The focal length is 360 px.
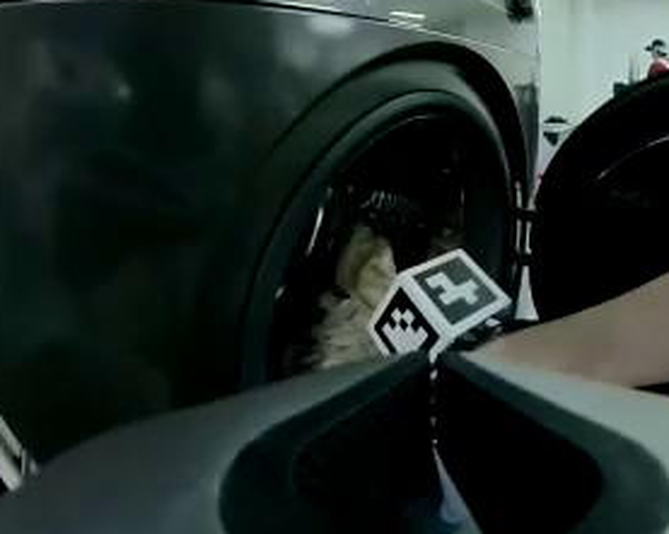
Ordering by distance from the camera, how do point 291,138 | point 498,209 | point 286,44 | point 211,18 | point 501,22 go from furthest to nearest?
point 498,209 > point 501,22 > point 291,138 > point 286,44 > point 211,18

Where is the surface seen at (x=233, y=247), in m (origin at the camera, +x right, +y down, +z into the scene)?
(-0.047, -0.008, 0.176)

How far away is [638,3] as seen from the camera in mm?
3026

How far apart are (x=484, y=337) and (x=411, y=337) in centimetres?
5.5

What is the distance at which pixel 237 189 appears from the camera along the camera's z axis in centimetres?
16.6

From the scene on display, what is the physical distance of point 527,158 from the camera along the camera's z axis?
0.404m

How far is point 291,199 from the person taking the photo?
0.188 metres

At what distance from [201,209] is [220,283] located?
38 mm

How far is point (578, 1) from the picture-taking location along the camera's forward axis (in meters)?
3.350

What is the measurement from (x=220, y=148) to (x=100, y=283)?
7.3 cm

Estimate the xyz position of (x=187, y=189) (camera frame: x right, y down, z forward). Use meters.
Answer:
(-0.062, -0.030, 0.151)

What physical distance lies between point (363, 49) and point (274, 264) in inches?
5.00

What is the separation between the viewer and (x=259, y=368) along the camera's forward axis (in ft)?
0.696

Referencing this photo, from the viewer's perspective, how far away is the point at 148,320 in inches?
6.32

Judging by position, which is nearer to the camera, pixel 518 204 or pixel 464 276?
pixel 464 276

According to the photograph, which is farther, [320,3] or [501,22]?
[501,22]

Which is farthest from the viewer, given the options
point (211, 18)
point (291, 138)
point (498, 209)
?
point (498, 209)

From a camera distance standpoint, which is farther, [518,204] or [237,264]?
[518,204]

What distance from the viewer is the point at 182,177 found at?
0.148 m

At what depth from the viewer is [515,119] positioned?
352mm

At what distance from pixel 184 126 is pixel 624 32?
5.990 meters

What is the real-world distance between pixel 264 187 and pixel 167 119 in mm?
56

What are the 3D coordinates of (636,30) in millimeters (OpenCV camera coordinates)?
(4093, -3162, 3166)
